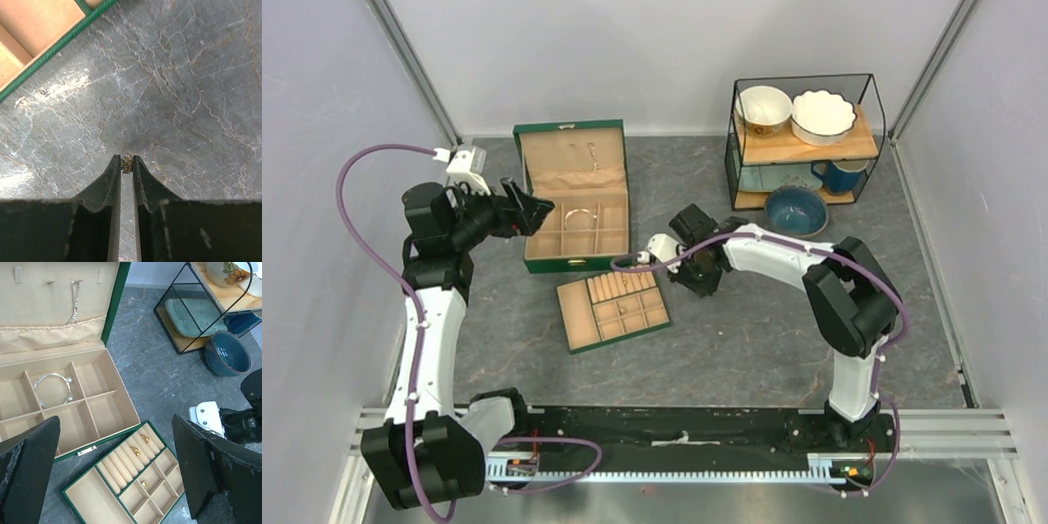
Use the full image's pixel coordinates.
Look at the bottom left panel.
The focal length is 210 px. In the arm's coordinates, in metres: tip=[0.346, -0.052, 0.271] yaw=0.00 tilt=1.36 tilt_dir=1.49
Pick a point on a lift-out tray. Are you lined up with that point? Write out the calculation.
Lift-out tray: pixel (85, 497)
Spot straight below the gripper: (63, 468)
Offset right in the picture ≈ 0.041 m
Offset up in the picture ≈ -0.045 m
Picture right, in the arm's axes = (cos(yaw), sin(yaw)) = (cos(0.00), sin(0.00)) = (1.000, 0.000)
Picture up, in the arm's axes = (-sin(yaw), cos(yaw)) = (0.000, 1.000)
Move = offset right × picture right + offset up × picture up = 0.041 × (1.000, 0.000) + (-0.045) × (0.000, 1.000) = (0.041, -0.045) m
New position = tip + move = (0.346, -0.052) + (0.041, -0.045) = (0.387, -0.097) m
Distance to move = √(0.041² + (-0.045)²) = 0.061 m
Lined up (within 0.02 m)? 0.061 ≥ 0.02, so no
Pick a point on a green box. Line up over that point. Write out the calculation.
Green box: pixel (103, 411)
Spot straight below the gripper: (63, 468)
Offset right in the picture ≈ 0.067 m
Offset up in the picture ≈ 0.113 m
Picture right, in the arm's axes = (cos(yaw), sin(yaw)) = (cos(0.00), sin(0.00)) = (1.000, 0.000)
Picture up, in the arm's axes = (-sin(yaw), cos(yaw)) = (0.000, 1.000)
Move = offset right × picture right + offset up × picture up = 0.067 × (1.000, 0.000) + 0.113 × (0.000, 1.000) = (0.067, 0.113) m
New position = tip + move = (0.346, -0.052) + (0.067, 0.113) = (0.413, 0.061) m
Distance to move = √(0.067² + 0.113²) = 0.131 m
Lined up before moving (within 0.02 m)? 0.131 ≥ 0.02, so no
